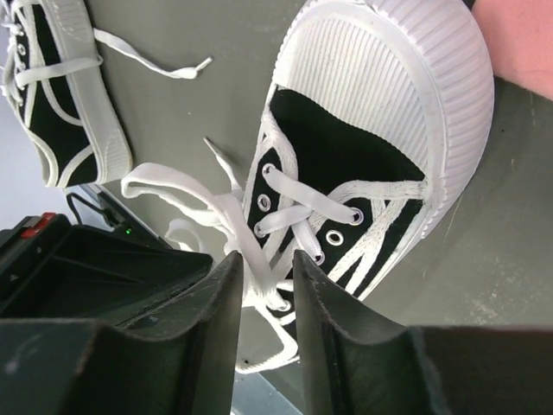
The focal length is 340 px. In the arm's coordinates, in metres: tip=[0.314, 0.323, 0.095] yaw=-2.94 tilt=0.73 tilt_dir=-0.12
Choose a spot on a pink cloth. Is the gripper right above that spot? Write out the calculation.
Pink cloth: pixel (517, 26)
Where the gripper would land: (297, 231)
Error right in the picture ≈ 0.052 m
Error up in the picture ≈ 0.089 m
Picture right, in the arm's axes = (cos(yaw), sin(yaw)) = (cos(-2.94), sin(-2.94)) = (-0.980, -0.200)
Picture up, in the arm's axes = (-sin(yaw), cos(yaw)) = (0.200, -0.980)
Move = error right × picture right + error up × picture up = 0.052 × (-0.980, -0.200) + 0.089 × (0.200, -0.980) = (-0.033, -0.098) m
New position = tip + move = (0.314, 0.323) + (-0.033, -0.098) = (0.281, 0.225) m
Length of the move = √((-0.033)² + (-0.098)²) = 0.103 m
Lined up (within 0.02 m)? 0.103 ≥ 0.02, so no
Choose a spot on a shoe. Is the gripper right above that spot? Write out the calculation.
Shoe: pixel (377, 120)
Where the gripper would land: (297, 231)
Error right in the picture ≈ 0.022 m
Error up in the picture ≈ 0.057 m
Picture right, in the arm's axes = (cos(yaw), sin(yaw)) = (cos(-2.94), sin(-2.94)) = (-0.980, -0.200)
Picture up, in the arm's axes = (-sin(yaw), cos(yaw)) = (0.200, -0.980)
Move = error right × picture right + error up × picture up = 0.022 × (-0.980, -0.200) + 0.057 × (0.200, -0.980) = (-0.010, -0.060) m
New position = tip + move = (0.314, 0.323) + (-0.010, -0.060) = (0.304, 0.263) m
Length of the move = √((-0.010)² + (-0.060)²) = 0.061 m
Lined up (within 0.02 m)? 0.061 ≥ 0.02, so no
